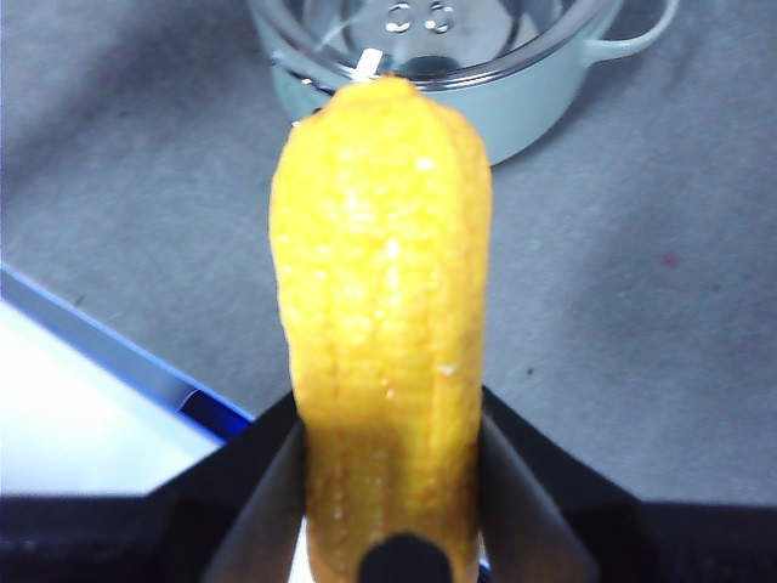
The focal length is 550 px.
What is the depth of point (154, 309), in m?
0.427
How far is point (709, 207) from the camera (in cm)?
41.5
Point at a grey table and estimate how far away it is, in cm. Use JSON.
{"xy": [631, 316], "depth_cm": 40.2}
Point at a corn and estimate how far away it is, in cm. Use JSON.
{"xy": [383, 329], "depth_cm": 9.3}
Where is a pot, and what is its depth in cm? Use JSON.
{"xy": [486, 85], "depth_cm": 30.8}
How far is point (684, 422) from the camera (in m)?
0.385
